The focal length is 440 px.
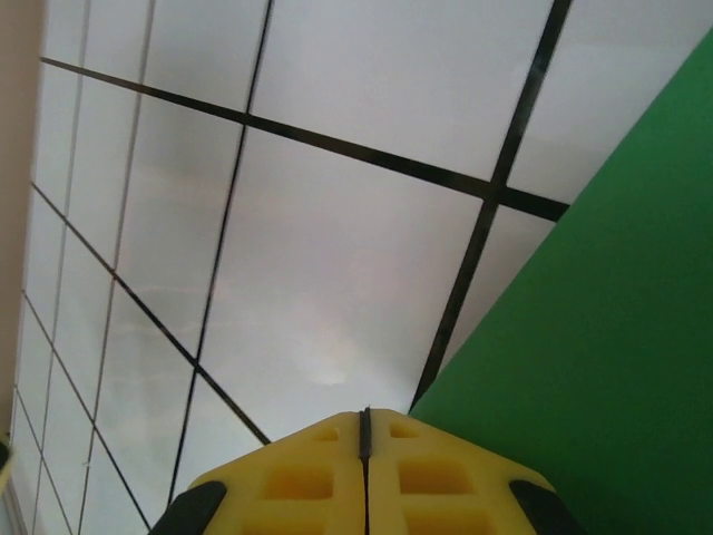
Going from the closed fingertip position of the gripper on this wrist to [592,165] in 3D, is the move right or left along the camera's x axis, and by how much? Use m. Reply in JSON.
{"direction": "right", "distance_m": 0.041}

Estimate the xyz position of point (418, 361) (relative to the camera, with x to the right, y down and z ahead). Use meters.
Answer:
(0.015, 0.022, 0.107)

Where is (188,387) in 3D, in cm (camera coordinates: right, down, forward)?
(-7.1, 4.9, 18.7)

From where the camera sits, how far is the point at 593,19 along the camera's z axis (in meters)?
0.080

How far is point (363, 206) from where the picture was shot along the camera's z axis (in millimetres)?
119

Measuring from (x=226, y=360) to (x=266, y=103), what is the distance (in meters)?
0.094

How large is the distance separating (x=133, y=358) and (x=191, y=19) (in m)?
0.164

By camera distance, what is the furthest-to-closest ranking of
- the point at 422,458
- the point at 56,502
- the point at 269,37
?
1. the point at 56,502
2. the point at 269,37
3. the point at 422,458

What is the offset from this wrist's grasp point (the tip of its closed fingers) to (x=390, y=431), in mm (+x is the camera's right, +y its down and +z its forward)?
(4, -5, -13)

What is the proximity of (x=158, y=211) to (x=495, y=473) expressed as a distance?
18.9cm

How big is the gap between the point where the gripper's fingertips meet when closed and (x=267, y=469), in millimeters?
29

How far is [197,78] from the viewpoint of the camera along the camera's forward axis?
17.9 centimetres

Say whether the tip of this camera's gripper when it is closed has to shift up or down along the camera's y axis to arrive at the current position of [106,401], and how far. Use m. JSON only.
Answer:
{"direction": "down", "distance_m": 0.041}

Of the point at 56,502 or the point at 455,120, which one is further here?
the point at 56,502

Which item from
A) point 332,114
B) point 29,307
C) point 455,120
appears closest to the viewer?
point 455,120

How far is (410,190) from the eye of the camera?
108mm

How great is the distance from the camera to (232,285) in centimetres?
16.3

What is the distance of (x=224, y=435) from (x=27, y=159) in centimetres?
35.5

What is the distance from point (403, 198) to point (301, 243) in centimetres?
4.0

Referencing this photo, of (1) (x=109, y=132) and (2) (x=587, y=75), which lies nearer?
(2) (x=587, y=75)

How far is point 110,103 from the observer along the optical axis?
24.6cm

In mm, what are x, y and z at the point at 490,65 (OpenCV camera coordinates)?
(29, -44, 94)

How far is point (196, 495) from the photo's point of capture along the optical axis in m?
0.061

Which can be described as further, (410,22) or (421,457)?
(410,22)

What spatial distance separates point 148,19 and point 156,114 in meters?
0.048

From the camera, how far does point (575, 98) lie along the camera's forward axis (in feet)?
0.270

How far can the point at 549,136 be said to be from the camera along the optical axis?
8.6 centimetres
